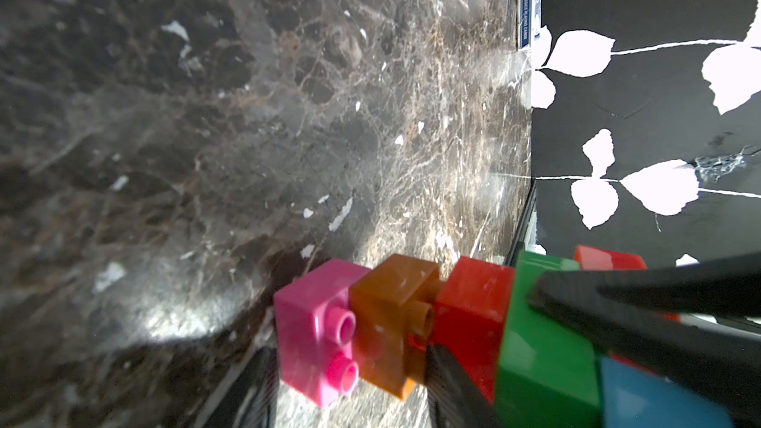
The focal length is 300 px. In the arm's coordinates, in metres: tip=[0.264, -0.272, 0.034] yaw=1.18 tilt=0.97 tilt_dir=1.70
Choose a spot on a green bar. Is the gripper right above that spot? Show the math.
Green bar: pixel (544, 355)
Spot straight below the gripper: (346, 357)
Gap right in the picture ~ 0.010 m
Gap up in the picture ~ 0.014 m
Picture right, in the arm's axes = (cos(yaw), sin(yaw)) = (cos(1.18), sin(1.18)) = (0.381, 0.925)
Picture up, in the arm's axes = (-sin(yaw), cos(yaw)) = (-0.925, 0.381)
Move = gap right * picture right + gap up * picture up = 0.010 * (0.381, 0.925) + 0.014 * (-0.925, 0.381) = (-0.009, 0.015) m
Goal = tip + move = (0.264, -0.272) + (-0.009, 0.015) = (0.255, -0.257) m
Distance to move = sqrt((-0.009)**2 + 0.015**2) = 0.017 m
Lined up (within 0.02 m)? 0.017 < 0.02, so yes
